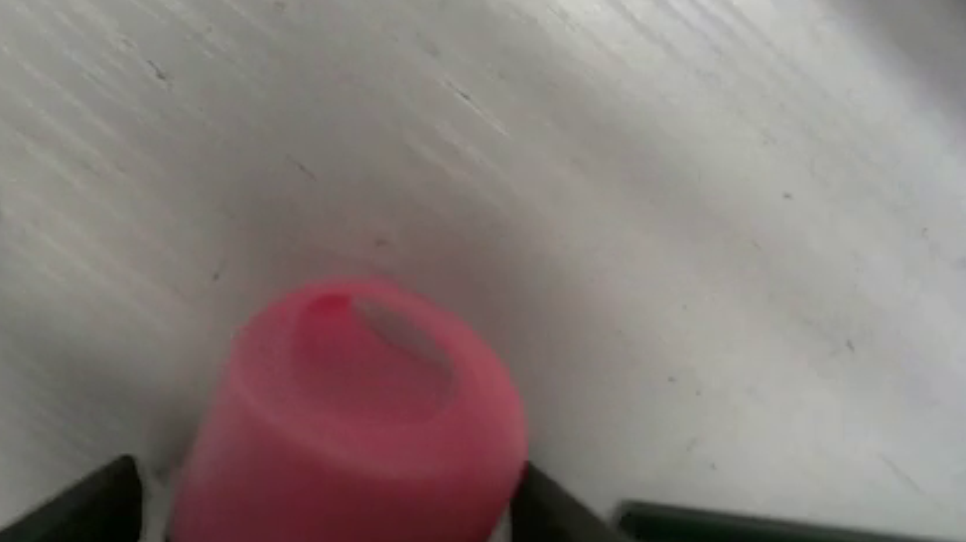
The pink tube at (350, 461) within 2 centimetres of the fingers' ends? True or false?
False.
